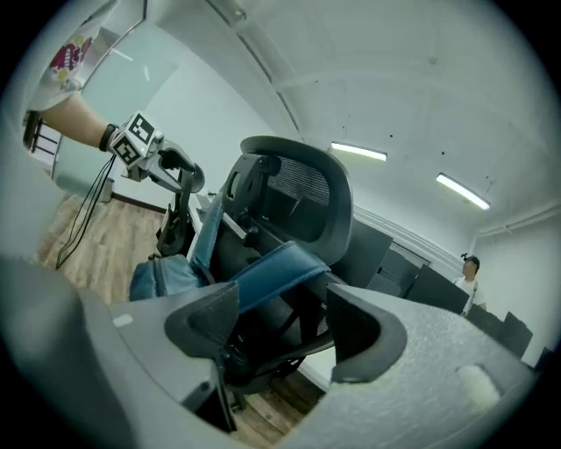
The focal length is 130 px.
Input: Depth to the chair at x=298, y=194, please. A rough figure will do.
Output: Maybe 21 cm.
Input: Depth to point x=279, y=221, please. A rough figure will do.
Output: Maybe 23 cm.
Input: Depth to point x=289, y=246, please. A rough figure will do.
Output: Maybe 18 cm.
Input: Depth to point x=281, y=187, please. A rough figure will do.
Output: Maybe 22 cm.
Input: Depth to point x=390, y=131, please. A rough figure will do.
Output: Maybe 174 cm.
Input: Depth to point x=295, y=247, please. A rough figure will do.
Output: Maybe 18 cm.
